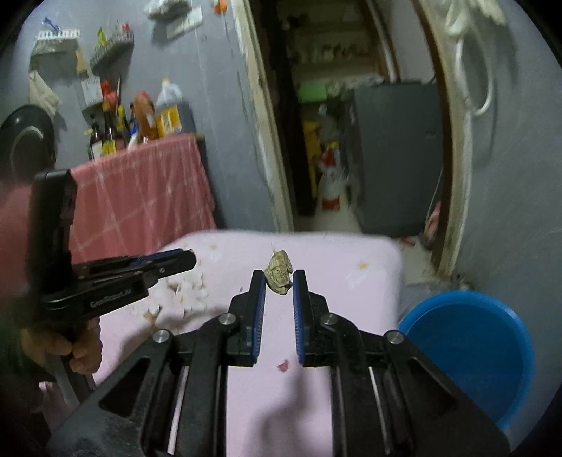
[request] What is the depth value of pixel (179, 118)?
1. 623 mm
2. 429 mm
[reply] 1
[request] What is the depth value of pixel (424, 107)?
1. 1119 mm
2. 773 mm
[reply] 2
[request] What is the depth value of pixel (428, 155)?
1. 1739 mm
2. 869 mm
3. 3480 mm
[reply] 2
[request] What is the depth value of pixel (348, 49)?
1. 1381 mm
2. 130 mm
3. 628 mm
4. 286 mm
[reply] 1
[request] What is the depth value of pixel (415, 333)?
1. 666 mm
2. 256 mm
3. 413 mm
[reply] 2
